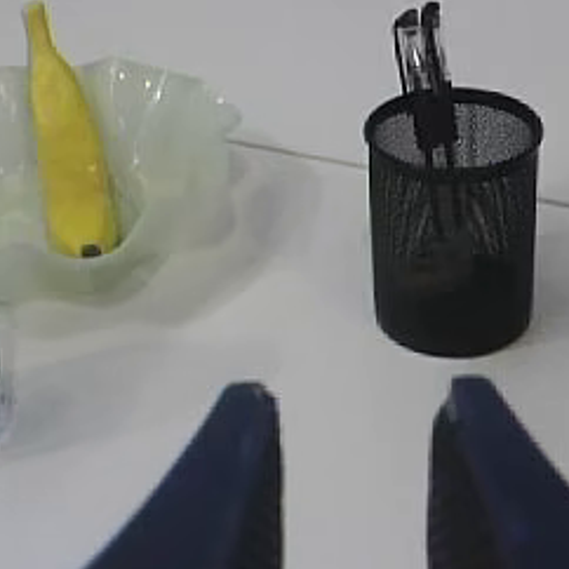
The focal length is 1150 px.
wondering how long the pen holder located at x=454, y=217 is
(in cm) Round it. ~13 cm
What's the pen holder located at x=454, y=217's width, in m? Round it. ~0.08 m
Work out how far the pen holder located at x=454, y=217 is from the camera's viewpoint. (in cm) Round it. ~51 cm
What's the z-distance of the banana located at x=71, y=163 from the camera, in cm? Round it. ~66 cm
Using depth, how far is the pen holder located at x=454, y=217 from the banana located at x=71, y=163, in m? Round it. ~0.26 m
